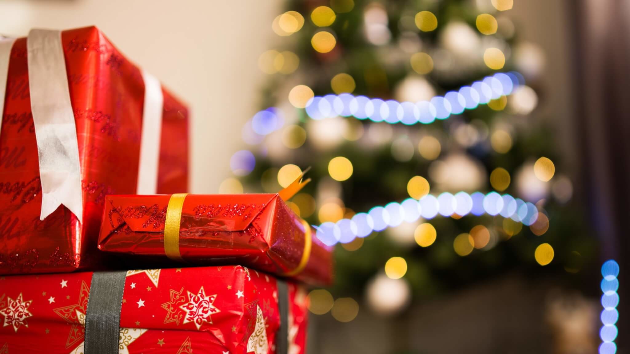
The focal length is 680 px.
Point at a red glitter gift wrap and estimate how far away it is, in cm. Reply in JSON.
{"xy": [219, 234], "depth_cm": 60.9}
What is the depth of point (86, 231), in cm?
65.6
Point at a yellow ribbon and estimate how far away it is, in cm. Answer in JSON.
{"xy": [173, 226], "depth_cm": 61.6}
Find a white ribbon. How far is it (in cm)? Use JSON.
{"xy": [53, 124], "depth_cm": 66.5}
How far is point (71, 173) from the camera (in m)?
0.655
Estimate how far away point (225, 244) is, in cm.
61.0
